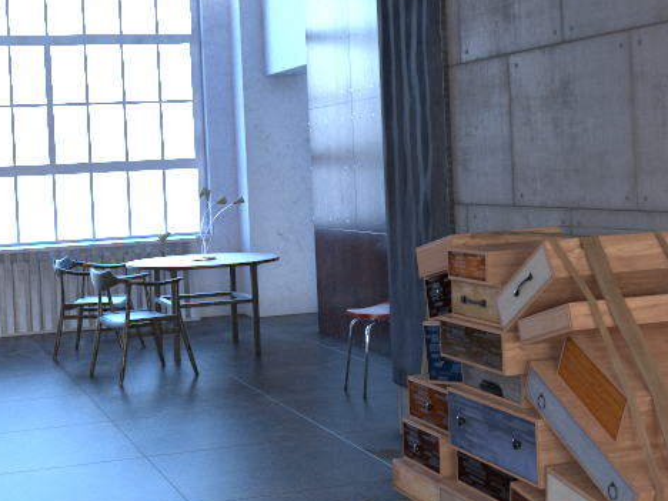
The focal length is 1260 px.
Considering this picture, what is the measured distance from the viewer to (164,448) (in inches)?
283

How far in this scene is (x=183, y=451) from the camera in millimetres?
7087

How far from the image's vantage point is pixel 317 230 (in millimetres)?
11654

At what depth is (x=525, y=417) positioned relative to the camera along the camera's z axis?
14.0ft

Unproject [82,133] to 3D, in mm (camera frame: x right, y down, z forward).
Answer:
(-2599, -1207, 12945)

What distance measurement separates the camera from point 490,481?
4649 mm

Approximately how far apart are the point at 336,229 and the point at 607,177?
622 centimetres

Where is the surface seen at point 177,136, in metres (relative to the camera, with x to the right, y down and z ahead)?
(-1.65, -1.21, 13.28)

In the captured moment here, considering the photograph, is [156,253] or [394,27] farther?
[156,253]

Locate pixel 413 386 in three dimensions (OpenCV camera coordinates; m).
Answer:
(0.33, 0.56, 5.32)

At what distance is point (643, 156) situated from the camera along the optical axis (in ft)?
15.7

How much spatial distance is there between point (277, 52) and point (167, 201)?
2.02 meters

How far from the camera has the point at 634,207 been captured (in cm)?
488

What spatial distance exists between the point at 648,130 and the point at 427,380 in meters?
1.36

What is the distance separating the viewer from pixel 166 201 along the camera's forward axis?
13.3m

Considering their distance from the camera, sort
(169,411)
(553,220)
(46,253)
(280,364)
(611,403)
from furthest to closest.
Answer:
(46,253)
(280,364)
(169,411)
(553,220)
(611,403)

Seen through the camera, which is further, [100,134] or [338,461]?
[100,134]

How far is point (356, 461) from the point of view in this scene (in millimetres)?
6682

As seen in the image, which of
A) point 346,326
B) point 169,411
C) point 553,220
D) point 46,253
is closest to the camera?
point 553,220

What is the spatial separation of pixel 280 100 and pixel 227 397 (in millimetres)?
5125

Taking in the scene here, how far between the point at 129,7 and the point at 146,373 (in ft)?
15.6

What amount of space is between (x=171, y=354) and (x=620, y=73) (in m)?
6.56

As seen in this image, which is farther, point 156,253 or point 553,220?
point 156,253
